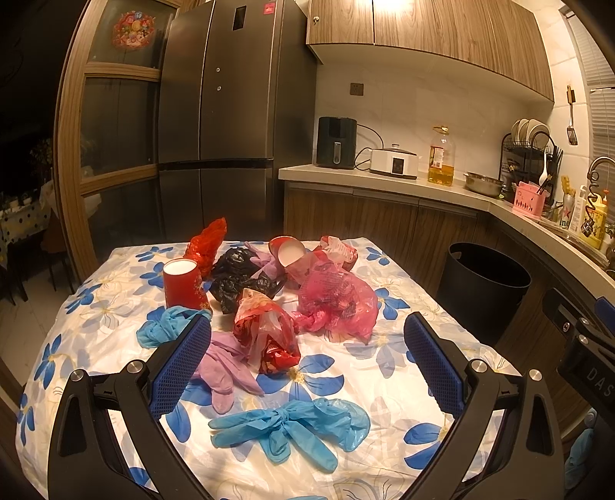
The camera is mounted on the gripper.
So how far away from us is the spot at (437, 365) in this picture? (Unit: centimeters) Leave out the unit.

7.2

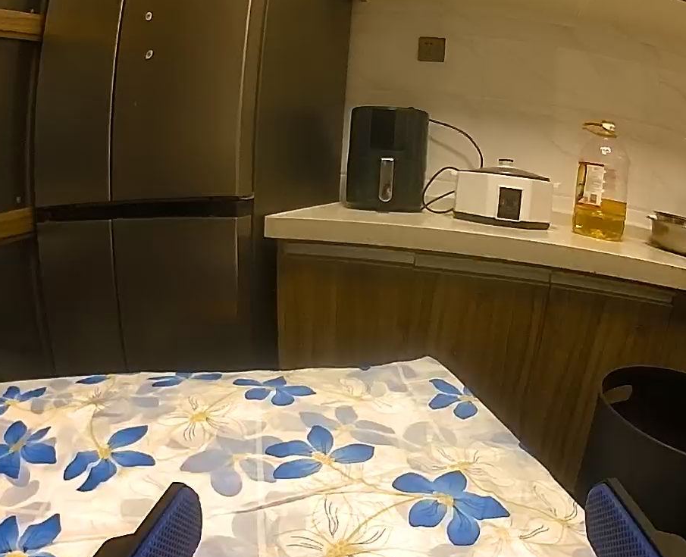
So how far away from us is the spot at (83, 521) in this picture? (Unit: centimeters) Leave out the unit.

29.8

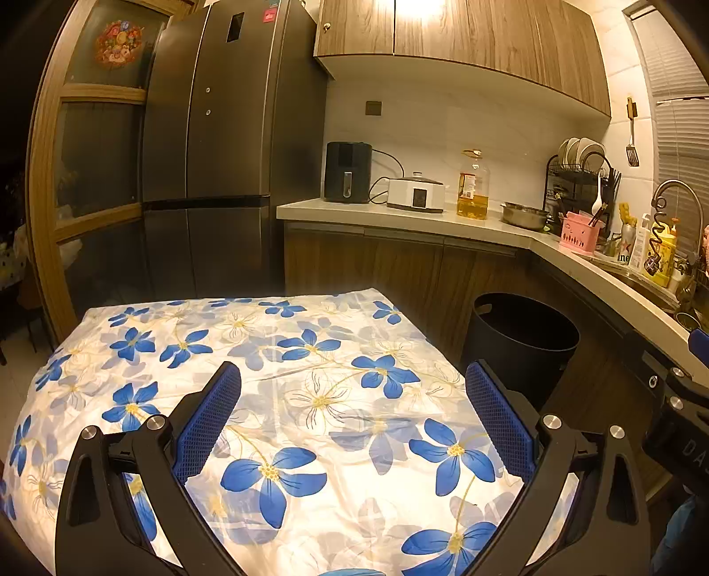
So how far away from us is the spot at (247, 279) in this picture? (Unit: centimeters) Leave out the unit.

100.2

